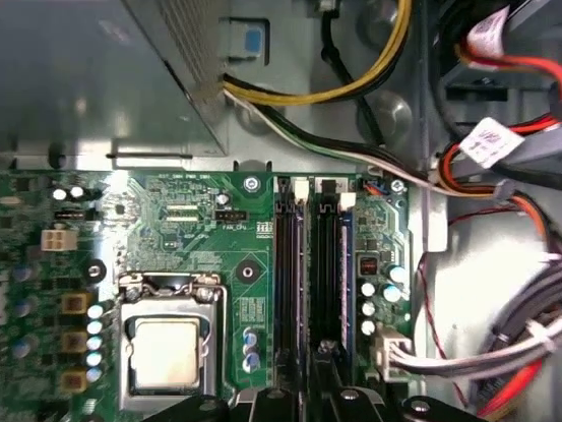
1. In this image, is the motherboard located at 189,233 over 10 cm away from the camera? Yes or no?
Yes
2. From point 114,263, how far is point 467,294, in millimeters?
184
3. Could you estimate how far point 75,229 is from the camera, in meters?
0.196
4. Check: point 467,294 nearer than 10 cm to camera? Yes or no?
No
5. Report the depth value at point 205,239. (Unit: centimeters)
19.8
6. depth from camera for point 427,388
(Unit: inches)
8.3
